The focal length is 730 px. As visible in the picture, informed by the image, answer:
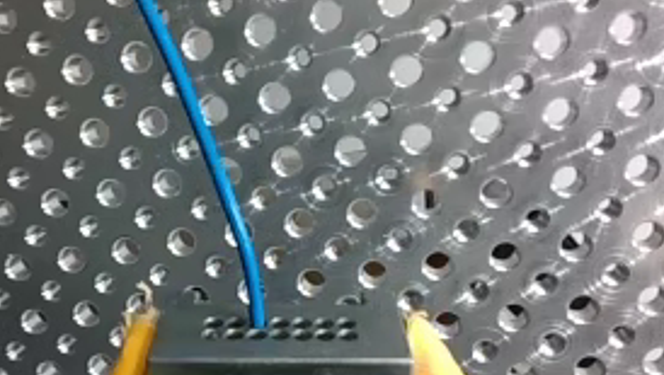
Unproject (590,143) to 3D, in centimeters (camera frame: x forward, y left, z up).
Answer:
(21.9, -7.4, 1.2)

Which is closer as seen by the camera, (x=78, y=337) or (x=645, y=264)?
(x=645, y=264)

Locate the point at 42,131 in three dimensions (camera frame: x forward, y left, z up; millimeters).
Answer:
(232, 94, 18)

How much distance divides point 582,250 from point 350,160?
7.4 centimetres

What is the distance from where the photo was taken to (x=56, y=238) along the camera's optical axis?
0.239 metres

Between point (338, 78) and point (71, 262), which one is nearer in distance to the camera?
point (338, 78)

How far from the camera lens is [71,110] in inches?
9.06

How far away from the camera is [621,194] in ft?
0.725

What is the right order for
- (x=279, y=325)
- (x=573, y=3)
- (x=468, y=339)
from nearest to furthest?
(x=279, y=325) → (x=573, y=3) → (x=468, y=339)

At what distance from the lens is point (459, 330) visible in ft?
0.768

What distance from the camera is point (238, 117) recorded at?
22.6 cm

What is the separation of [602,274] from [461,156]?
0.182 ft

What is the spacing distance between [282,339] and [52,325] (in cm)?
15.8

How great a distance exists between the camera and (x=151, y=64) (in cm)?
22.5

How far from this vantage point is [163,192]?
0.234 metres

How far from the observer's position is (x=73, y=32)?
0.225 meters

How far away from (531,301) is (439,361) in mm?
117
